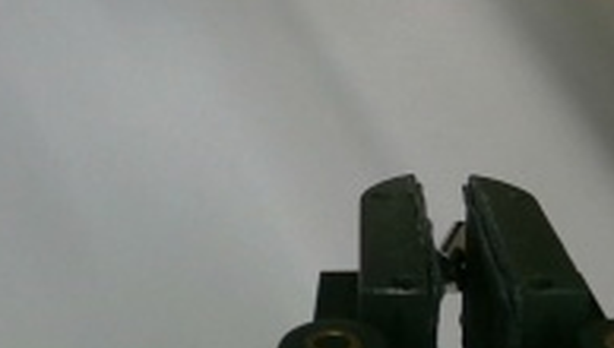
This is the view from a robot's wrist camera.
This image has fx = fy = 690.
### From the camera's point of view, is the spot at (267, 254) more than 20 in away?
No

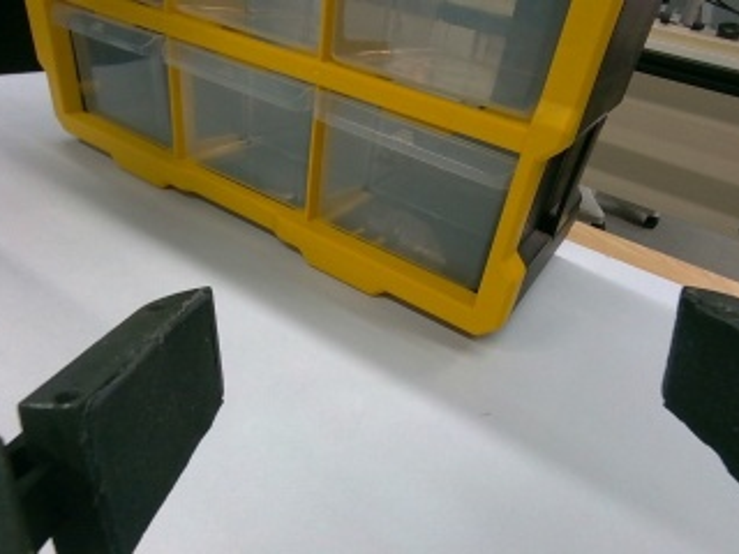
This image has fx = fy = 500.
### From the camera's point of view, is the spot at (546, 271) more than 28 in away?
No

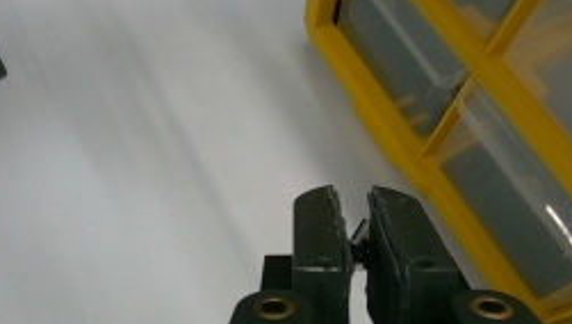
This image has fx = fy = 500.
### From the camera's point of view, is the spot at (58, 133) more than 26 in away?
No

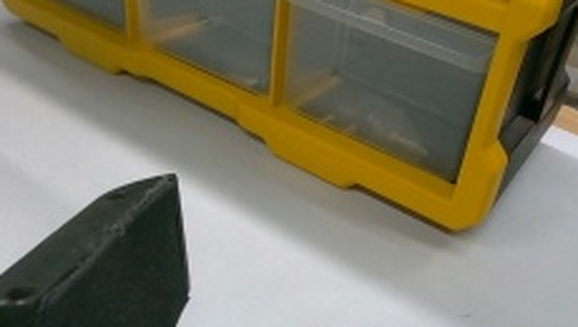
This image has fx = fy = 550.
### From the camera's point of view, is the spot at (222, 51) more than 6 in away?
Yes

